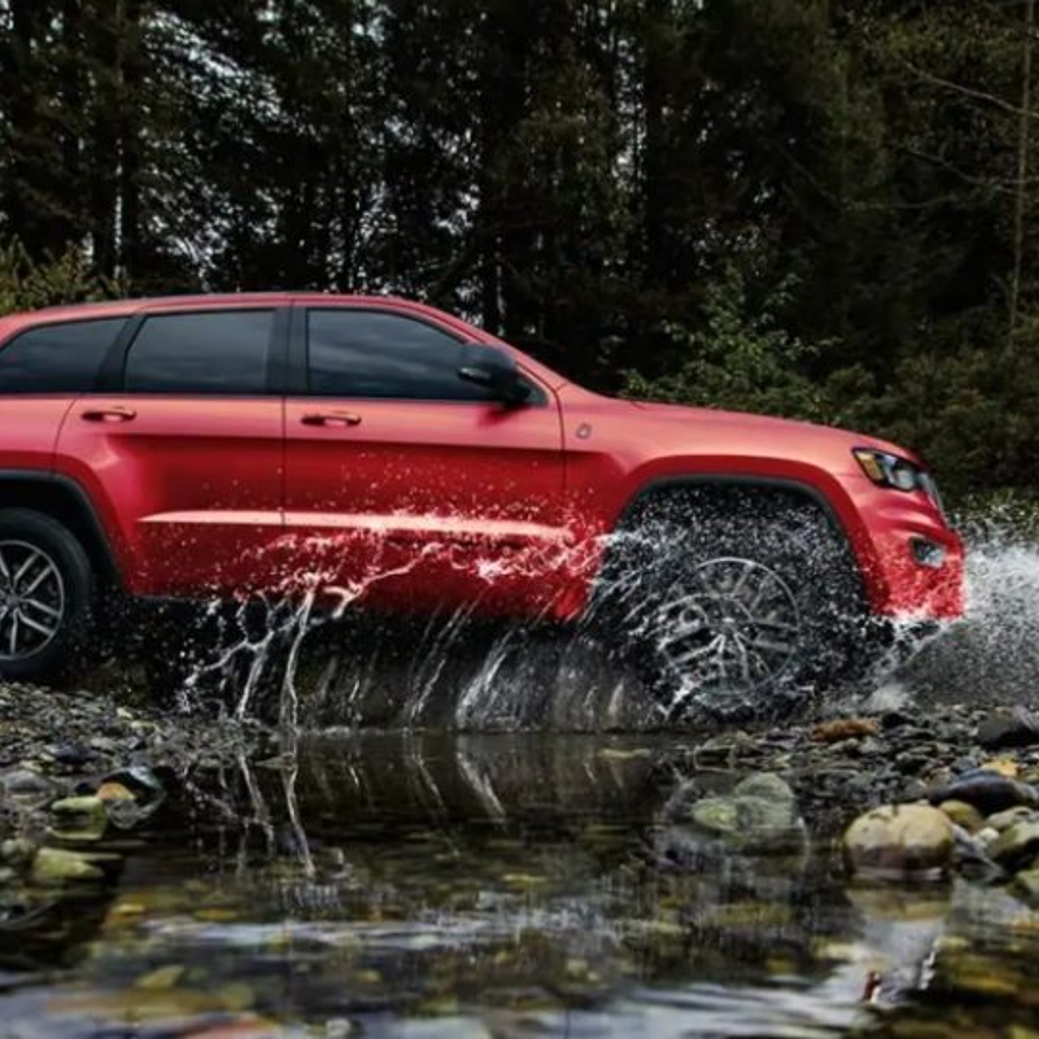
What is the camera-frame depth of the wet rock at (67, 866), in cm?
303.7
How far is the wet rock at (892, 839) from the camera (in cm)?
315.0
